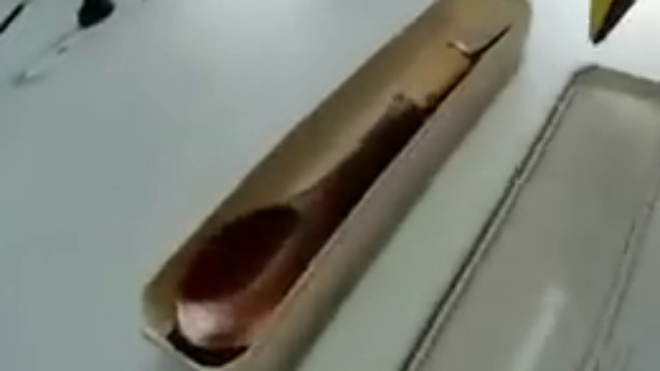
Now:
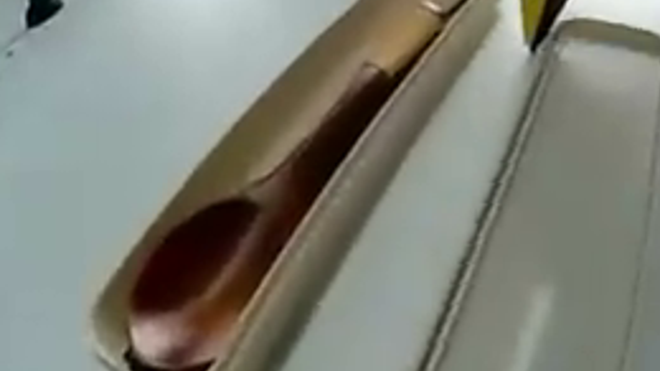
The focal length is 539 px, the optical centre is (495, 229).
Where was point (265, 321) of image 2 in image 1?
[297, 314]
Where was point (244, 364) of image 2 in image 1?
[277, 349]
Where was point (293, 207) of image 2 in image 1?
[327, 218]
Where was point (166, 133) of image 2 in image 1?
[214, 142]
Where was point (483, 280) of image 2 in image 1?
[487, 295]
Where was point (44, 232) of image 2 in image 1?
[95, 221]
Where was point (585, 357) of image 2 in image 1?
[569, 366]
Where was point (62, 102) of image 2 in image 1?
[114, 103]
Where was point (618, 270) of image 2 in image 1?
[606, 294]
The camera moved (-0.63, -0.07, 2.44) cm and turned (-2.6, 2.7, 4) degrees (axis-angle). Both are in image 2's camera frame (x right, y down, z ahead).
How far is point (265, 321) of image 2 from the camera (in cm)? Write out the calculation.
Same point in image 1: (297, 314)
Lens distortion: too large to triangulate
Estimated depth ~ 13.4 cm
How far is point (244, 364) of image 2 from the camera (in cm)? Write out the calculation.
Same point in image 1: (277, 349)
Lens distortion: too large to triangulate
Estimated depth ~ 12.9 cm
